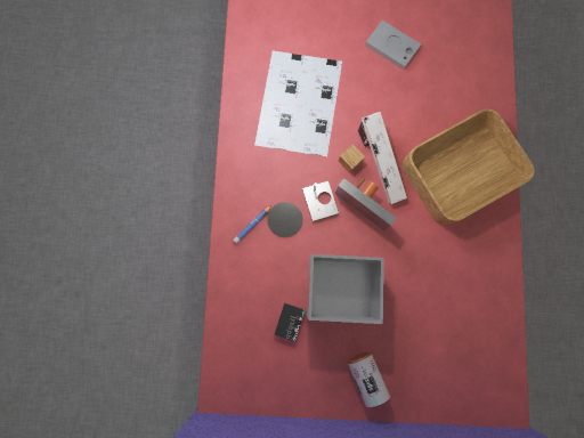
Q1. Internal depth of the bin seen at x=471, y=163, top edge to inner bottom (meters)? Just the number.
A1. 0.073

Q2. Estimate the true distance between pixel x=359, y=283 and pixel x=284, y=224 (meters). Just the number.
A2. 0.261

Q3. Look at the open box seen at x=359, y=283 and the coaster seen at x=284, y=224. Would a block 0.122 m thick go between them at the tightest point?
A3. no

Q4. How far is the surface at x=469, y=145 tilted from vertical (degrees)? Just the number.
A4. 90

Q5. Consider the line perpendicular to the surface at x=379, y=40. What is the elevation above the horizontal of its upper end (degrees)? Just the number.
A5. 89

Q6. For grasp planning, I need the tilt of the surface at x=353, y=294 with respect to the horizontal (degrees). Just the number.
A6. 0

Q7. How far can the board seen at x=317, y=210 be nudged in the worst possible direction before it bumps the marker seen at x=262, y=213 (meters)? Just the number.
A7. 0.097

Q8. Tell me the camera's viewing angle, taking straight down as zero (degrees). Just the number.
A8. 9

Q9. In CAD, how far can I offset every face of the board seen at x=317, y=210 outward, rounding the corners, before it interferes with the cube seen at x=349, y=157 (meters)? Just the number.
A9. 0.064

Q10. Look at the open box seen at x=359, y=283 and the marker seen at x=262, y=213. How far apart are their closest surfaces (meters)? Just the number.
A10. 0.168

